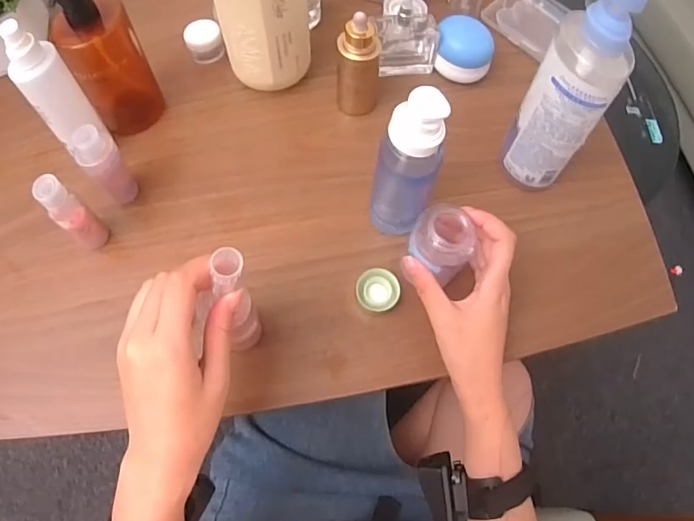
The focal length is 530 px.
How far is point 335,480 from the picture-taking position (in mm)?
528

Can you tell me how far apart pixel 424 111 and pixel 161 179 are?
10.83 inches

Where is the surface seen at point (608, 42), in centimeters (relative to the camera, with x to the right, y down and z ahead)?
(18.7, -14.5, 30.5)

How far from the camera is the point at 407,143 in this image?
33.8 cm

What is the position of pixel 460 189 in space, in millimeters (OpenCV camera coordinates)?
(106, -64, 471)

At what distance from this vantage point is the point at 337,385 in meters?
0.420

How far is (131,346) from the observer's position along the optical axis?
27.5 cm

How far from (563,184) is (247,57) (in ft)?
1.062

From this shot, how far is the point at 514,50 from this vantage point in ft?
1.766

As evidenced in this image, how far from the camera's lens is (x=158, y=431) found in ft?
0.911

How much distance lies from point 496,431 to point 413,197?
18.9 centimetres

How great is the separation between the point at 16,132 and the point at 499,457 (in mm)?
585

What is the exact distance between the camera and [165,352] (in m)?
0.270

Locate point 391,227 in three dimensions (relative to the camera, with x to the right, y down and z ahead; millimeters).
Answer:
(38, -28, 443)

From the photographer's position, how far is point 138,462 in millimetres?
286

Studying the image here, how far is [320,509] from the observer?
1.705 ft
